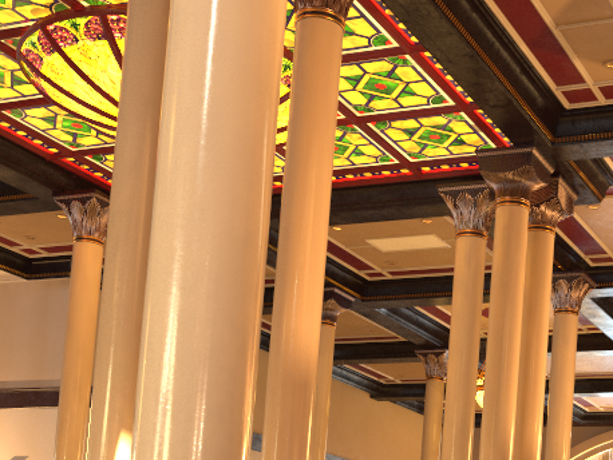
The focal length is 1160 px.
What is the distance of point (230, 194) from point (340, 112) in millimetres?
9228

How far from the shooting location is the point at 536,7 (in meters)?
10.5

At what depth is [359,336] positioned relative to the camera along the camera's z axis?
74.1 ft

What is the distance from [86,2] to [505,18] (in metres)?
3.65

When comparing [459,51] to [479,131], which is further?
[479,131]

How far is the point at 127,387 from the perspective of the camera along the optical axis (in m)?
8.17

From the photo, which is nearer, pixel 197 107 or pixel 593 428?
pixel 197 107

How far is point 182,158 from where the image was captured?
3.75 meters

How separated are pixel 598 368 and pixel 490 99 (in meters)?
13.2

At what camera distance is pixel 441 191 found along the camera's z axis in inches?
542

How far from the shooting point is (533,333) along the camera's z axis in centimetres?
1276

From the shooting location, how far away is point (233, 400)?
11.7 ft

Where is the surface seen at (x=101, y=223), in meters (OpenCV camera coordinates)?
(-2.49, 0.00, 15.43)

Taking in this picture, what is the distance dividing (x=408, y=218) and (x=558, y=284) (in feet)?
9.07

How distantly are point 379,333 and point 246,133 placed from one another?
18.7 metres

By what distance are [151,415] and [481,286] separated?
10.2 m

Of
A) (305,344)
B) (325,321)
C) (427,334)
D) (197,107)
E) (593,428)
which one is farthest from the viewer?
(593,428)

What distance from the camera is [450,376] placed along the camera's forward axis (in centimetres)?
1312

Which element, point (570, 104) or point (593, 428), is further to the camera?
point (593, 428)

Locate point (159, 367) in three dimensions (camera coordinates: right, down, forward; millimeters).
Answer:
(-431, 402, 3565)

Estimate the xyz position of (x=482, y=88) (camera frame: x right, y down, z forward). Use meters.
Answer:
(1.60, -1.29, 11.35)

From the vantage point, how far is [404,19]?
33.9 feet

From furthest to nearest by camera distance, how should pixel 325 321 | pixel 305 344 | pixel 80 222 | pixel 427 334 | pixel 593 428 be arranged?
pixel 593 428, pixel 427 334, pixel 325 321, pixel 80 222, pixel 305 344
